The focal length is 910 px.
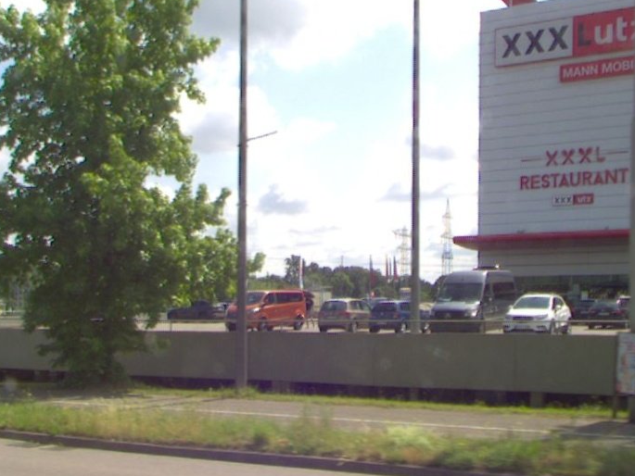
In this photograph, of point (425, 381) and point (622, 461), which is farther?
point (425, 381)

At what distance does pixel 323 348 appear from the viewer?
23418 millimetres

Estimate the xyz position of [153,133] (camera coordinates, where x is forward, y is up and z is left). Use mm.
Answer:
(20306, 2201, 3648)

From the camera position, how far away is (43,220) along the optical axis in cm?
1886

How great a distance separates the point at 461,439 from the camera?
417 inches

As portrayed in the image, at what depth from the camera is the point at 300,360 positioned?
2375 cm

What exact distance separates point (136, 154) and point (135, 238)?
263 centimetres

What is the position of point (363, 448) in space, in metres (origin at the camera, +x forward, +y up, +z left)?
(10.50, -2.37, -0.53)

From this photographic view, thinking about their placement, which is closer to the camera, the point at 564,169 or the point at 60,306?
the point at 60,306

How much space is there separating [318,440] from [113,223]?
10356 millimetres

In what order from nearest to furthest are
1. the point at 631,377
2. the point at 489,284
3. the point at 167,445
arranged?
the point at 167,445, the point at 631,377, the point at 489,284

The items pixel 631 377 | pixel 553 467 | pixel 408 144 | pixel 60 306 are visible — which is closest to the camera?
pixel 553 467

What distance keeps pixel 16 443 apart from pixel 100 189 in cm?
698

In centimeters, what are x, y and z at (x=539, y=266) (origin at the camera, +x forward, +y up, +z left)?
(7407, -228, -1781)

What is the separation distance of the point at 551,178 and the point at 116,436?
65.9m

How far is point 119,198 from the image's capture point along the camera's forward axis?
58.9 ft

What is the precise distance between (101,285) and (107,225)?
217 centimetres

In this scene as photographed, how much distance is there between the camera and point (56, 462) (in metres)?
10.7

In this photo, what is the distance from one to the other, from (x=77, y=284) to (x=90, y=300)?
0.84m

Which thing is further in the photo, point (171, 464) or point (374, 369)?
point (374, 369)

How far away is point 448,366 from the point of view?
71.2 feet

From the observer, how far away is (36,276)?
21.3 m

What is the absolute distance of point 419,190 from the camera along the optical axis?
22924 mm
